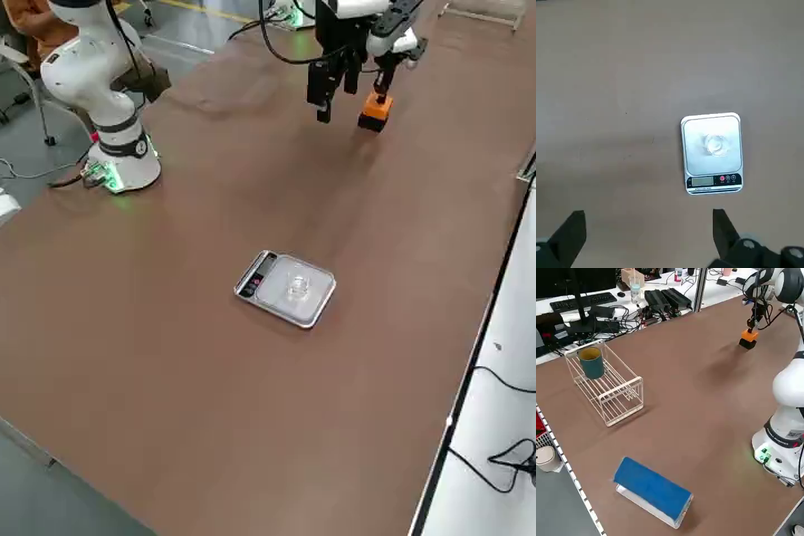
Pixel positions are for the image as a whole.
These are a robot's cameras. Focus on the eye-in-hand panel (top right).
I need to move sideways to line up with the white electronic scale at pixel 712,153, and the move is 0.13 m to the right.
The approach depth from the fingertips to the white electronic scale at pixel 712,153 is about 0.37 m.
